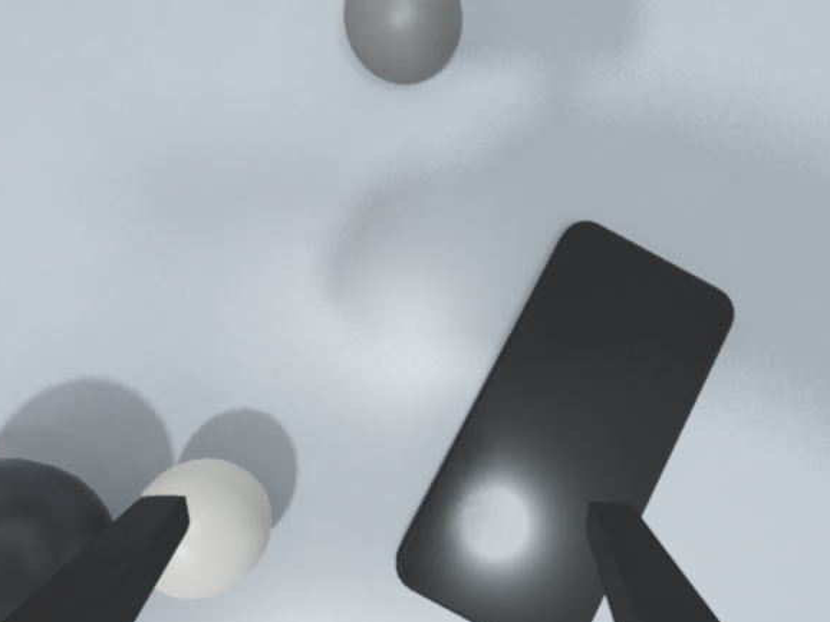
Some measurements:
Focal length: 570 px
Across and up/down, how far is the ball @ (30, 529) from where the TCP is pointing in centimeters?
left by 10.0 / down by 3.2
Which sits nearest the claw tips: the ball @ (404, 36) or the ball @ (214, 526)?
ball @ (214, 526)
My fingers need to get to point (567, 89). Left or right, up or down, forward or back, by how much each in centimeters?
right by 6.0 / up by 8.0 / forward by 16.2
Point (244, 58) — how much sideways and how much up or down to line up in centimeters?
left by 6.8 / up by 9.1
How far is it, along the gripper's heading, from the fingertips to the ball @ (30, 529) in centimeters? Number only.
3.3
